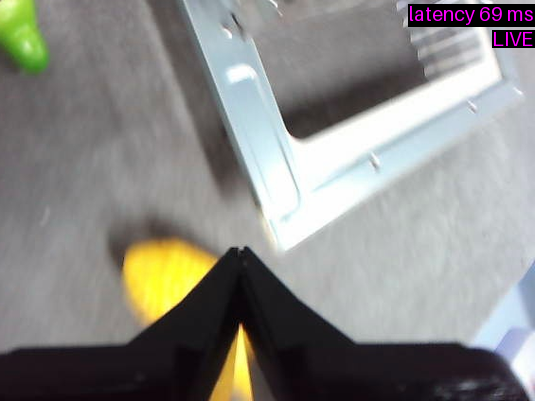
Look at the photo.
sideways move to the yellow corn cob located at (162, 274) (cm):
3.5 left
